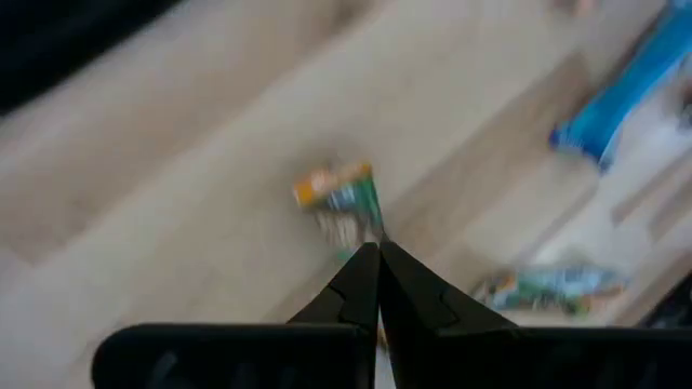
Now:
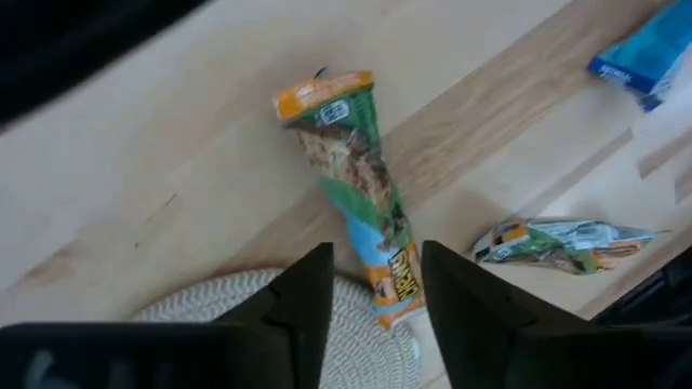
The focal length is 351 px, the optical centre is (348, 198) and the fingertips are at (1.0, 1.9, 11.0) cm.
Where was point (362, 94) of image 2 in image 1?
[364, 179]
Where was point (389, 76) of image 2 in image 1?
[387, 157]
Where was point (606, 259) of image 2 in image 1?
[594, 301]
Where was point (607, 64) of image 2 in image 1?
[563, 136]
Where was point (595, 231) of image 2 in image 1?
[580, 278]
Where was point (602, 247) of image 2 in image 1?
[589, 291]
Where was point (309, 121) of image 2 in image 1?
[323, 205]
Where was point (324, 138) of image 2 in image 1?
[337, 218]
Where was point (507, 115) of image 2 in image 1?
[487, 182]
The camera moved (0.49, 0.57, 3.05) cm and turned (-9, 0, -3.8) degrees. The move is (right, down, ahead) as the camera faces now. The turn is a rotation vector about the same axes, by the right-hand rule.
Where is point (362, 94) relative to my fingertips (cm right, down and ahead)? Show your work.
In image 1: (364, 179)
Lens distortion: small
Without the rotation = (364, 179) rotated by (9, 0, 3.8) degrees = (367, 124)
Parallax in y = 124 - 94 = 30 px
Pixels from centre = 124 - 198 = -74 px
Depth = (focal length · move down - pixels from centre · move ahead) / parallax = (351 · 0.57 - (-74) · 3.05) / 30 = (200.07 - (-225.7)) / 30 = 425.77 / 30 = 14.2 cm
Right of the camera = (x - centre x) · depth / focal length = (362 - 348) · 14.2 / 351 = 0.6 cm
Down from the camera = (y - centre y) · depth / focal length = (94 - 198) · 14.2 / 351 = -4.2 cm
From the fingertips = (right, down, depth) - fingertips = (0.6, -4.2, 14.2) - (1.0, 1.9, 11.0) = (-0.4, -6.1, 3.2) cm
Would the fingertips close on that exact spot? no
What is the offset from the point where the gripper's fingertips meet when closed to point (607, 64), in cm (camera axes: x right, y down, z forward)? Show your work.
In image 1: (563, 136)
Lens distortion: small
Without the rotation = (563, 136) rotated by (9, 0, 3.8) degrees = (577, 92)
Parallax in x = 577 - 607 = -30 px
Pixels from centre = 577 - 348 = 229 px
Depth = (focal length · move right - pixels from centre · move ahead) / parallax = (351 · 0.49 - 229 · 3.05) / (-30) = (171.99 - 698.45) / (-30) = -526.46 / (-30) = 17.5 cm
Right of the camera ≈ 13.1 cm
Down from the camera ≈ -6.8 cm
From the fingertips = (right, down, depth) - fingertips = (13.1, -6.8, 17.5) - (1.0, 1.9, 11.0) = (12.1, -8.7, 6.5) cm
Would the fingertips close on that exact spot? no
